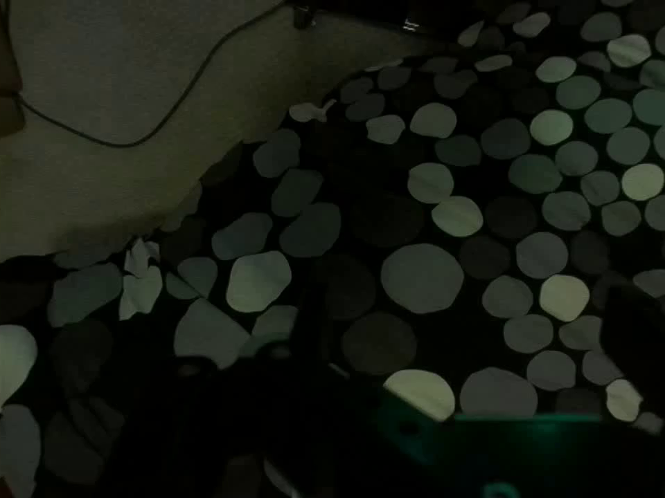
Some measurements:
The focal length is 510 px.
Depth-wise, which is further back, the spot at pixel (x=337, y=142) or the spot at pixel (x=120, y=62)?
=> the spot at pixel (x=120, y=62)
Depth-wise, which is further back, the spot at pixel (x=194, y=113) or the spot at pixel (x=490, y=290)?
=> the spot at pixel (x=194, y=113)
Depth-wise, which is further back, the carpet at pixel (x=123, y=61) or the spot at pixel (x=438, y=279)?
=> the carpet at pixel (x=123, y=61)
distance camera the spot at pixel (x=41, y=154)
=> 4.8 ft
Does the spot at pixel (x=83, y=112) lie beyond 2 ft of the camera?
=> yes
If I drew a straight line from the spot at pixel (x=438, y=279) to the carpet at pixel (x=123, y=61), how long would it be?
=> 4.0 ft
